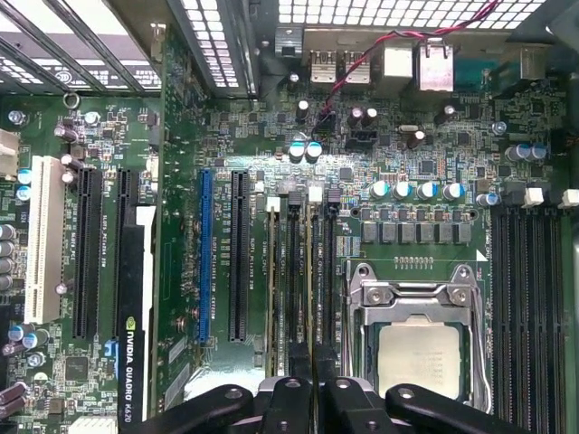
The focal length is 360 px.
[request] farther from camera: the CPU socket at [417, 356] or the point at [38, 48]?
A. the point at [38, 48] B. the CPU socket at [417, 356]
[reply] B. the CPU socket at [417, 356]
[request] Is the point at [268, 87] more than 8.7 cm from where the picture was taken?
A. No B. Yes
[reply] B. Yes
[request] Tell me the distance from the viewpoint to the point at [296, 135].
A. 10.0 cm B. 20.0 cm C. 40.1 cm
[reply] B. 20.0 cm
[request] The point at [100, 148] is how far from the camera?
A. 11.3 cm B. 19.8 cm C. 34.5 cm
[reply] B. 19.8 cm
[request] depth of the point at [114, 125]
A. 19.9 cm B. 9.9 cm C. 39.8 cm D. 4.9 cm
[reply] A. 19.9 cm
